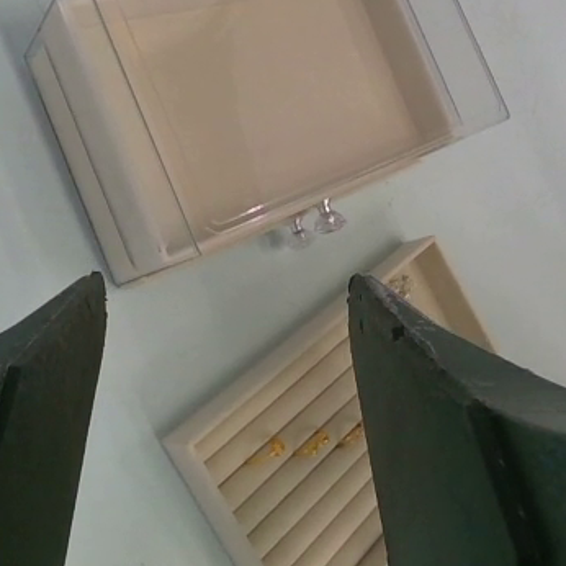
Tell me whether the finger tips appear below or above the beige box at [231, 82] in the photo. below
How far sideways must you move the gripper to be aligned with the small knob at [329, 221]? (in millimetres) 58 mm right
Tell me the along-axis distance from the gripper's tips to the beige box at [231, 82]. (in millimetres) 204 mm
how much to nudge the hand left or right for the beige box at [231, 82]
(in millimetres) 3 mm right
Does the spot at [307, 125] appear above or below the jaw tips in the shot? above
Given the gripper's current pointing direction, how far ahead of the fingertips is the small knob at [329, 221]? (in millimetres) 145 mm
